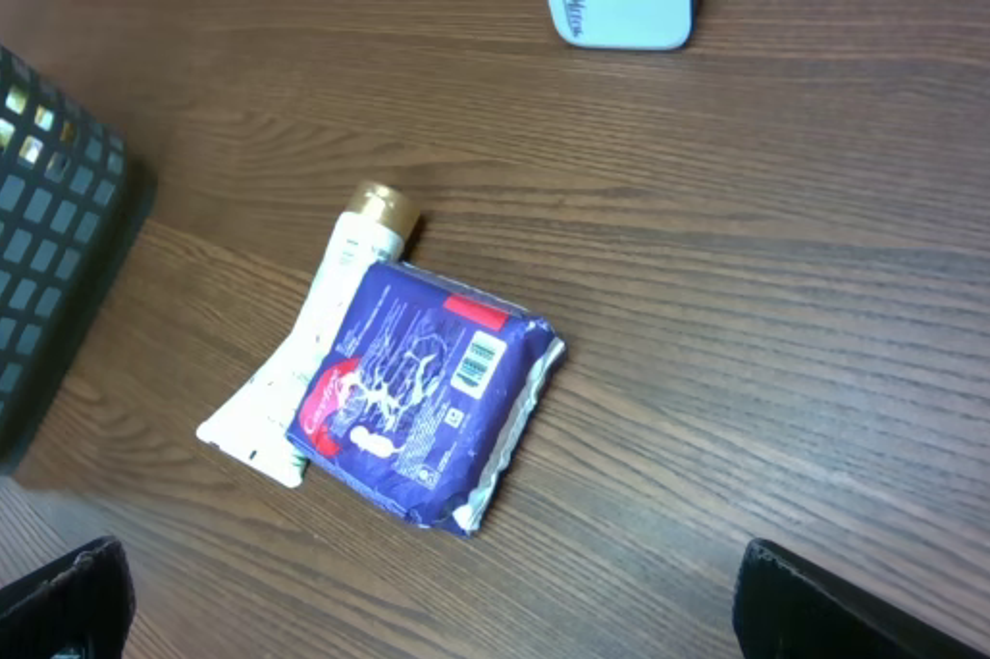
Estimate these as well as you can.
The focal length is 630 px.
Question: Reading this image like a line of Arabic text, which would you reach first, the white barcode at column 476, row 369 or the white tube?
Answer: the white barcode

Question: Which direction, right or left, in the image should the white tube be carried to place it onto the white barcode?
Answer: right

